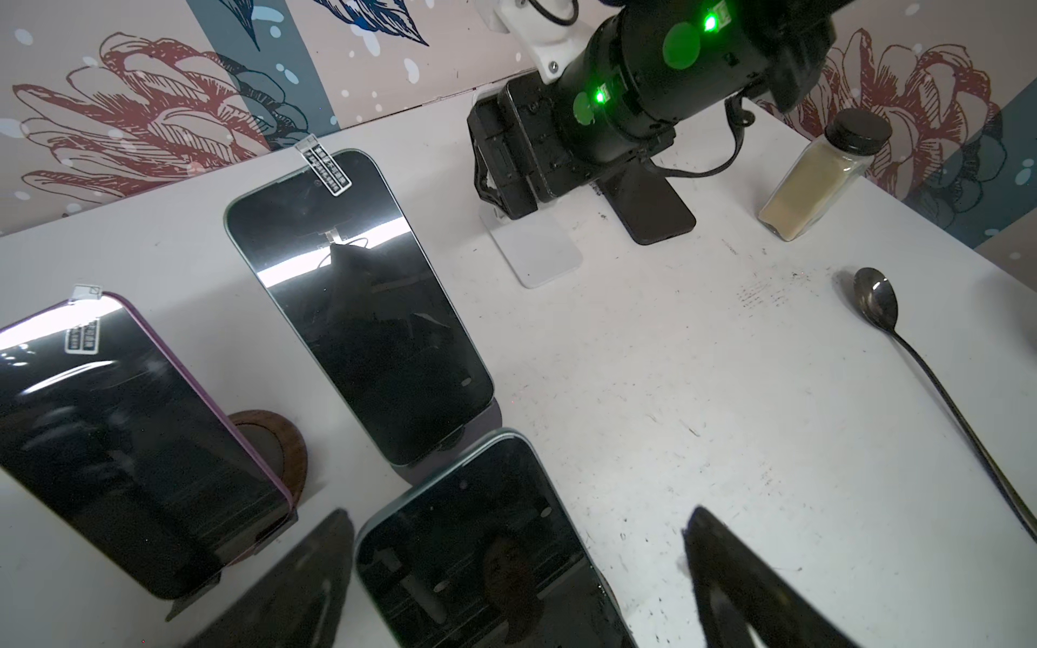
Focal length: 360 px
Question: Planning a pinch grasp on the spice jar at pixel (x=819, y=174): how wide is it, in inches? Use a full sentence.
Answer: The span of the spice jar at pixel (x=819, y=174) from edge to edge is 1.9 inches.

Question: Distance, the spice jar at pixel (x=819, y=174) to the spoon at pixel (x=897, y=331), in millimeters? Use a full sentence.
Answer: The distance from the spice jar at pixel (x=819, y=174) to the spoon at pixel (x=897, y=331) is 150 millimeters.

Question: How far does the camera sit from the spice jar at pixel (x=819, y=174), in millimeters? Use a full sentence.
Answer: Along the camera's viewing axis, the spice jar at pixel (x=819, y=174) is 320 millimeters out.

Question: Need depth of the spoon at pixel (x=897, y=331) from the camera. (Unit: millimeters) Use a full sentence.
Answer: From the viewpoint of this photo, the spoon at pixel (x=897, y=331) is 324 millimeters away.

